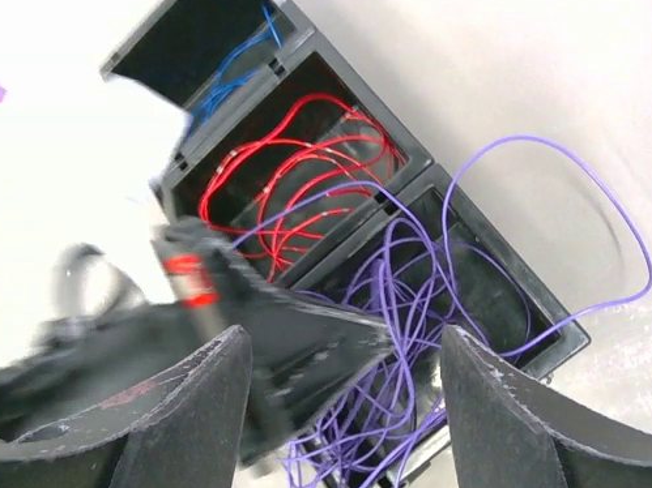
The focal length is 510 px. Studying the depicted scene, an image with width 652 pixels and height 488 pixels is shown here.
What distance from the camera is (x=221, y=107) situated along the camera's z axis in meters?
0.340

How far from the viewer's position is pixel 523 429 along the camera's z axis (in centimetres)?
7.6

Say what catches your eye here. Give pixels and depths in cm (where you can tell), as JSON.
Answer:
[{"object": "box", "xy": [569, 342], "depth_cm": 22.9}, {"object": "red cables", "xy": [294, 171]}, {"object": "blue cables", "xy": [214, 99]}, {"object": "purple cables", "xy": [397, 289]}]

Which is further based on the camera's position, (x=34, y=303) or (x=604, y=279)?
(x=34, y=303)

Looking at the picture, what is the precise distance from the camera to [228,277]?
19.9cm

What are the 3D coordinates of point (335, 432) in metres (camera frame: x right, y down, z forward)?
(0.006, 0.112, 0.299)

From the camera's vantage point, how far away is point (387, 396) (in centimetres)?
30.4

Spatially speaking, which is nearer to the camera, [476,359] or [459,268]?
[476,359]

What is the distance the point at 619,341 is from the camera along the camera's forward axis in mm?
288

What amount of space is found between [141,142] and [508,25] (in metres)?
0.285

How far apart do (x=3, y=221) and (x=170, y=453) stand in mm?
558

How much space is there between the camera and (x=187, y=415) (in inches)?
3.60

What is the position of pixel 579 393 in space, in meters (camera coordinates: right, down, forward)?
(0.151, 0.089, 0.291)

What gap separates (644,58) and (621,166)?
0.236 ft

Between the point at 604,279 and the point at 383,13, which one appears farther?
the point at 383,13

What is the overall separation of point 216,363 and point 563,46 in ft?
1.083

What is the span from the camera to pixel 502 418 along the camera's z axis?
0.086m

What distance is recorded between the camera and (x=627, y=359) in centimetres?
28.4
